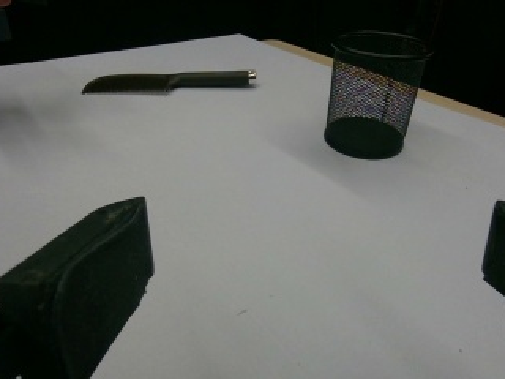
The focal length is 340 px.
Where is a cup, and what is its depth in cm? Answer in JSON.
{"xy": [381, 59], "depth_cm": 27.7}
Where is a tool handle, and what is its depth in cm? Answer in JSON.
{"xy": [209, 78], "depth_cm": 45.2}
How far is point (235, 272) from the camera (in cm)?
21.5
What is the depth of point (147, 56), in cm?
55.6
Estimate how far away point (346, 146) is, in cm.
33.3
